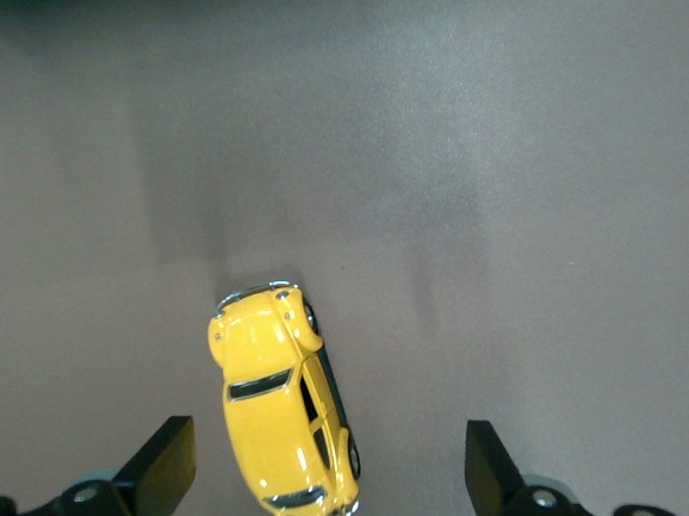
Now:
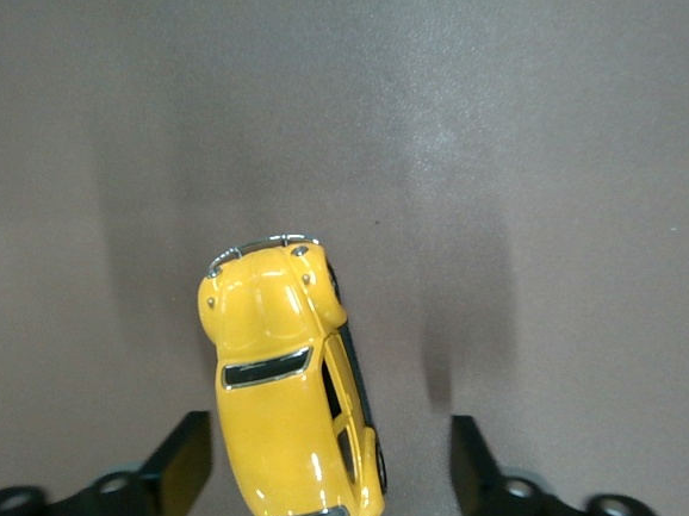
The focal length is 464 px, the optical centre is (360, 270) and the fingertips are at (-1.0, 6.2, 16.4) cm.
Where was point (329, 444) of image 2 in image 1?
[308, 441]
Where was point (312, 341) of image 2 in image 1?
[294, 363]
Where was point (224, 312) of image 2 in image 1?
[228, 343]
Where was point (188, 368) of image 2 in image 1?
[204, 385]
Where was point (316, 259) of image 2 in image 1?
[295, 300]
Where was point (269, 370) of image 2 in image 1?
[262, 386]
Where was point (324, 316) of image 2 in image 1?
[302, 343]
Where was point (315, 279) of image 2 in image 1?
[294, 315]
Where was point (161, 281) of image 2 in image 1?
[180, 320]
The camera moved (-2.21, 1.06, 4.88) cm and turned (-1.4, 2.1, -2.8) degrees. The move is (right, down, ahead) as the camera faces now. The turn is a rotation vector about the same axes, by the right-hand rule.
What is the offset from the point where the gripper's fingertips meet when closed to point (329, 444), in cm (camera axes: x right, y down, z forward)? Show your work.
Match in image 1: (308, 441)
Lens distortion: small
With the camera's turn undone = (308, 441) rotated by (1.4, -2.1, 2.8) degrees = (283, 426)
Disparity in x = 283 - 329 = -46 px
Pixels from centre = 283 - 360 = -77 px
Depth = (focal length · move right - pixels from centre · move ahead) / disparity = (464 · (-2.21) - (-77) · 4.88) / (-46) = (-1025.44 - (-375.76)) / (-46) = -649.68 / (-46) = 14.1 cm
Right of the camera = (x - centre x) · depth / focal length = (329 - 360) · 14.1 / 464 = -0.9 cm
Down from the camera = (y - centre y) · depth / focal length = (444 - 270) · 14.1 / 464 = 5.3 cm
Offset = (right, down, depth) - fingertips = (-0.9, 5.3, 14.1) - (-1.0, 6.2, 16.4) = (0.1, -0.9, -2.3) cm
If I closed now, would that point be between the fingertips? maybe
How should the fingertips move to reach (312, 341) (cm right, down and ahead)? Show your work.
Match in image 1: (294, 363)
Lens distortion: small
With the camera's turn undone = (294, 363) rotated by (1.4, -2.1, 2.8) degrees = (273, 348)
Disparity in x = 273 - 312 = -39 px
Pixels from centre = 273 - 360 = -87 px
Depth = (focal length · move right - pixels from centre · move ahead) / disparity = (464 · (-2.21) - (-87) · 4.88) / (-39) = (-1025.44 - (-424.56)) / (-39) = -600.88 / (-39) = 15.4 cm
Right of the camera = (x - centre x) · depth / focal length = (312 - 360) · 15.4 / 464 = -1.6 cm
Down from the camera = (y - centre y) · depth / focal length = (341 - 270) · 15.4 / 464 = 2.4 cm
Offset = (right, down, depth) - fingertips = (-1.6, 2.4, 15.4) - (-1.0, 6.2, 16.4) = (-0.6, -3.8, -1.0) cm
If I closed now, would that point be between the fingertips? no
